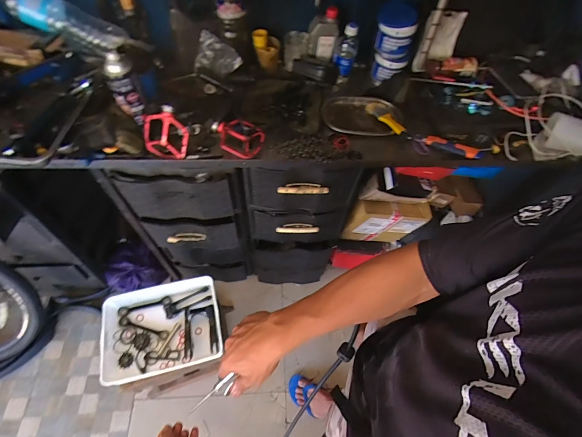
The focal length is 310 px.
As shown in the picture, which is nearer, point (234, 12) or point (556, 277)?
point (556, 277)

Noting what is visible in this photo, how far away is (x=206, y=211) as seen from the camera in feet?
2.989

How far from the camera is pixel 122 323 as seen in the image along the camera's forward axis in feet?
3.200

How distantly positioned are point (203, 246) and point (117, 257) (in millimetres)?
539

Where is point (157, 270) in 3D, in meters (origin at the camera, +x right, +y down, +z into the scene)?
(-0.605, 0.236, 1.394)

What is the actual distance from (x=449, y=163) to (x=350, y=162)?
0.270 metres

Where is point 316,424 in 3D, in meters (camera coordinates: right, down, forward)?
(0.099, 0.794, 1.187)

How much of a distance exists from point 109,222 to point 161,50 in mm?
817

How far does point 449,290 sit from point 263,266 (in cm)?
97.0

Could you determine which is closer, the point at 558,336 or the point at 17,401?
the point at 558,336

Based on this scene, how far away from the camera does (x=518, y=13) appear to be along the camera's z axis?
81.1 centimetres

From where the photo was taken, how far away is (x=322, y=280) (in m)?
1.510

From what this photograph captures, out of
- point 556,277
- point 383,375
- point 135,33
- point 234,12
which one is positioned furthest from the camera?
point 135,33

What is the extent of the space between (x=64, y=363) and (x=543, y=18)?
204.4cm

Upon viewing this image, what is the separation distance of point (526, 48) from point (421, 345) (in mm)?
1003

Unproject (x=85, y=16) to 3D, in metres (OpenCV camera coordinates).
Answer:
(-0.543, -0.534, 0.812)

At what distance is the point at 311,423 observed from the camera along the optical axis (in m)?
1.188

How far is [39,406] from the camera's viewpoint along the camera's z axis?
1198 millimetres

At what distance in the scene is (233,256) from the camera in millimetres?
1292

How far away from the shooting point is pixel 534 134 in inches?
32.70

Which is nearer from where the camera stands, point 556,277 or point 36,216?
point 556,277

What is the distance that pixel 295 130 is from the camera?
32.07 inches

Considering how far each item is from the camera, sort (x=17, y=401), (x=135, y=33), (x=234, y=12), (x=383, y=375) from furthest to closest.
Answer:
(x=17, y=401), (x=135, y=33), (x=234, y=12), (x=383, y=375)
